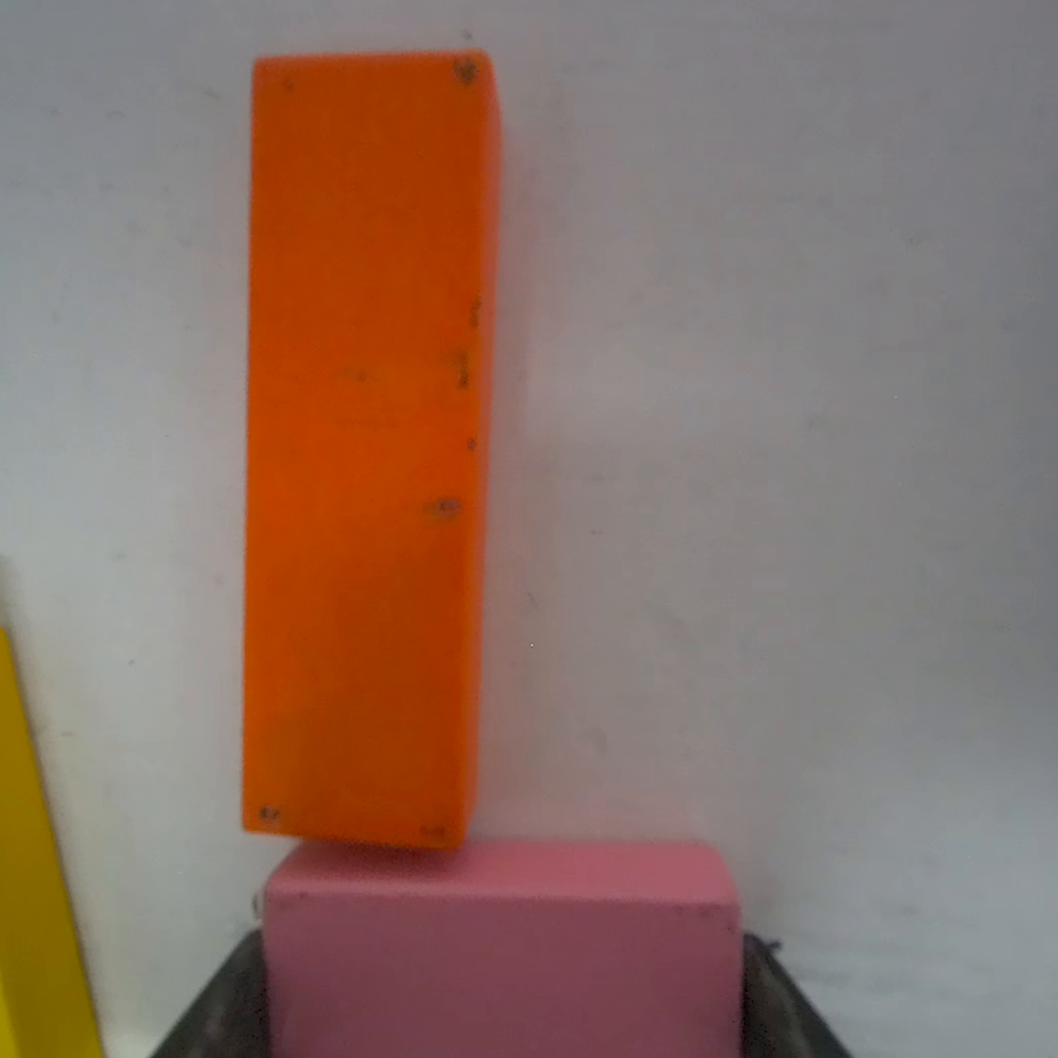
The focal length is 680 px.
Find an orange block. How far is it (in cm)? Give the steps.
Location: (374, 133)
Edges: (248, 445), (486, 450)
Size in the image = √((486 - 248)² + (450 - 445)²) = 238 px
True size ≈ 2.8 cm
Depth = focal length × true size / size in the image = 680 × 2.8 / 238 = 8.0 cm
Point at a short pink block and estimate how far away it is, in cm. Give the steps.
Location: (503, 977)
Edges: (270, 979), (740, 985)
Size in the image = √((740 - 270)² + (985 - 979)²) = 470 px
True size ≈ 5.6 cm
Depth = focal length × true size / size in the image = 680 × 5.6 / 470 = 8.1 cm
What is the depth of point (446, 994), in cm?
8.1
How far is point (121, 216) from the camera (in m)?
0.088
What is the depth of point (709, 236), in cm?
8.3
